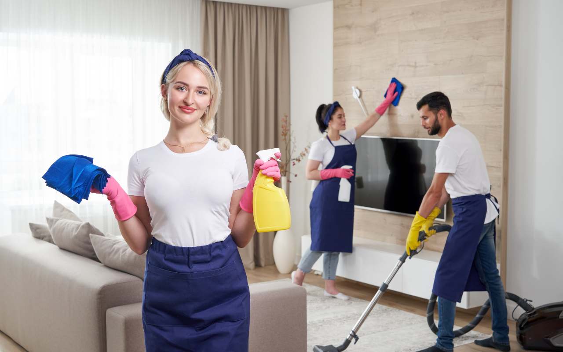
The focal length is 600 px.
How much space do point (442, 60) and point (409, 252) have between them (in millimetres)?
1743

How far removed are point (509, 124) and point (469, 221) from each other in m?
1.09

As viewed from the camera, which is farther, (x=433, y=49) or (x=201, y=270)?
(x=433, y=49)

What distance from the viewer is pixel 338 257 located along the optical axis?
193 inches

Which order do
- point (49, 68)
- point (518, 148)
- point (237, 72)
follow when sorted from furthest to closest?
point (237, 72) → point (49, 68) → point (518, 148)

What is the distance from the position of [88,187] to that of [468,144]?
7.75ft

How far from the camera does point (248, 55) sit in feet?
19.7

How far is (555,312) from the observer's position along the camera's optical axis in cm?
348

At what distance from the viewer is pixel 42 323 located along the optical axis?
322cm

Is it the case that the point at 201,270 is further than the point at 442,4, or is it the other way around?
the point at 442,4

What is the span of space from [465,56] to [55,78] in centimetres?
329

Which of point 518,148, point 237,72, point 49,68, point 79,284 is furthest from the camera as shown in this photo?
point 237,72

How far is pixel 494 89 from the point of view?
13.7ft

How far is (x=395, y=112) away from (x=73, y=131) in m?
2.72

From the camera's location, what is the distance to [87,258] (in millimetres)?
3234

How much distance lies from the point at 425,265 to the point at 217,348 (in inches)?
113

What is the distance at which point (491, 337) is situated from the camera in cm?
369

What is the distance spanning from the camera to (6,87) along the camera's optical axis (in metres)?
4.79

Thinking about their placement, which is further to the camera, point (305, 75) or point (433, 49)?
point (305, 75)

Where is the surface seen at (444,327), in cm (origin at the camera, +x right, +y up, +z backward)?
(92, -86, -340)

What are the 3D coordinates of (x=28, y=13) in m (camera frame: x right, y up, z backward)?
(-2.04, 1.31, -4.85)

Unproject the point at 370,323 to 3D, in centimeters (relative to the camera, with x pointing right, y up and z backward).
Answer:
(61, -102, -413)

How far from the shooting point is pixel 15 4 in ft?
15.7
